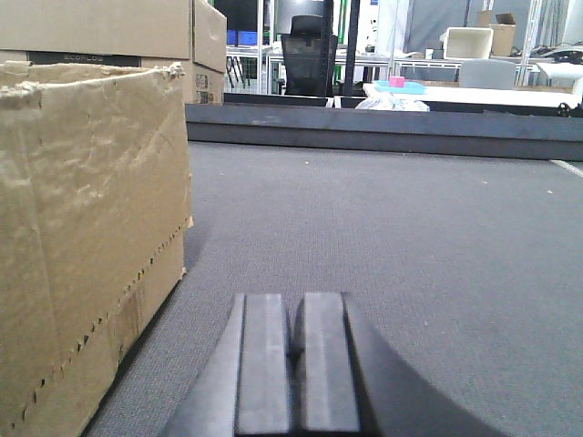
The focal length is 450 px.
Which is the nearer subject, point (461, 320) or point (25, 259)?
point (25, 259)

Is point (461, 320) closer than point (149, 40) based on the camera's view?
Yes

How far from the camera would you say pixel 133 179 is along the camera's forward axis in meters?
0.306

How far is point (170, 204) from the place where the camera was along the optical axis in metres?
0.334

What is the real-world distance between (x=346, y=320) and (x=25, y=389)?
0.209 meters

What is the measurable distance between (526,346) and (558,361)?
2.5 cm

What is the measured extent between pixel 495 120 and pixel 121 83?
1113mm

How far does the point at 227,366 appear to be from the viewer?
8.5 centimetres

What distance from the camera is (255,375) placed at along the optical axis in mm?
82

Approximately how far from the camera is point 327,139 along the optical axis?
1058 mm

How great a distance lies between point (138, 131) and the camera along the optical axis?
1.009 feet

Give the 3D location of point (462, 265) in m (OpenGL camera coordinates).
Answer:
(0.178, -0.065, -0.474)

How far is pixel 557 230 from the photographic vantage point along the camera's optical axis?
55.3 cm

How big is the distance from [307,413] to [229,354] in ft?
0.069

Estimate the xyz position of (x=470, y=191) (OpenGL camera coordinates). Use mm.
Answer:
(296, 19, -751)

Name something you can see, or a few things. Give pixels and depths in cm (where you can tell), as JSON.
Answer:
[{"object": "dark low ledge", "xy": [383, 127], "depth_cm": 100.9}, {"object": "dented box", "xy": [92, 228], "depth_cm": 23.5}, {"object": "office chair", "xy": [305, 55]}]

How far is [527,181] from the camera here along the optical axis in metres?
0.767

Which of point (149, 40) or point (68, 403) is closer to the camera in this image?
point (68, 403)
